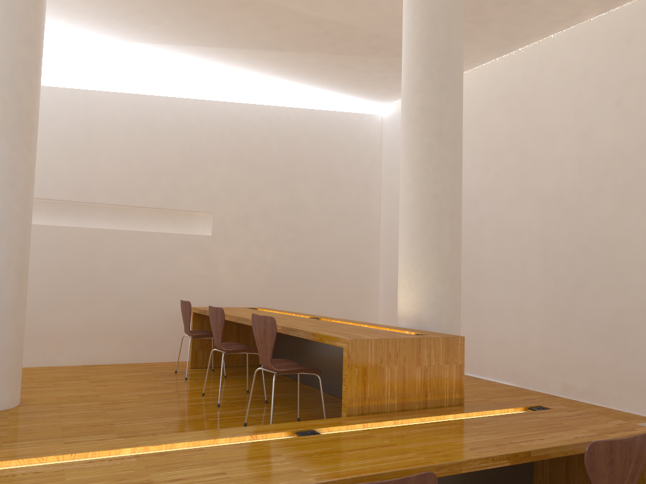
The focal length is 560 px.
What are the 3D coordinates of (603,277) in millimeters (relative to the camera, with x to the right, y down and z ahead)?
(2193, 279, 4375)

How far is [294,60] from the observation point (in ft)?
19.2

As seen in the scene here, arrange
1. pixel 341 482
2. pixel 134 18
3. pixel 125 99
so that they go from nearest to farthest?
pixel 341 482 < pixel 134 18 < pixel 125 99

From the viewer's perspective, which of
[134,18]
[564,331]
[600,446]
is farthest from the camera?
[134,18]

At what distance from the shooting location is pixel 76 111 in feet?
18.7

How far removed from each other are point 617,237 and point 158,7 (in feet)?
13.9

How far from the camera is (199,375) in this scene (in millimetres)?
5200

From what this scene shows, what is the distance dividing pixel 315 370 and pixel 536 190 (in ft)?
9.50

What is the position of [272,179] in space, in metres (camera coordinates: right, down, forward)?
(-0.59, -0.74, 6.63)

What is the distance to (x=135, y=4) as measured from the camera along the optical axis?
15.8 feet

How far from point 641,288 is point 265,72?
14.1 feet

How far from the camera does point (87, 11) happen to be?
196 inches

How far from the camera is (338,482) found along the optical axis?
188 cm

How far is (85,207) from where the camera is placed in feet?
19.3

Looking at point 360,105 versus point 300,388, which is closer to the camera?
point 300,388

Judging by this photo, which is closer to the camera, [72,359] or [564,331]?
[564,331]

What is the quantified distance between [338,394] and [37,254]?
10.8 feet

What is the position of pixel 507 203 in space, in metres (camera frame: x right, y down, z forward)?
(1.76, -0.37, 5.32)

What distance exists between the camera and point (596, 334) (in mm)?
4402

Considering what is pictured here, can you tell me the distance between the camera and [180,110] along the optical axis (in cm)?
617

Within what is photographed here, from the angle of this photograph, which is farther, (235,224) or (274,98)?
(274,98)

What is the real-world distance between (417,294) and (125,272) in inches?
135

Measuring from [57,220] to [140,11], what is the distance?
2282mm
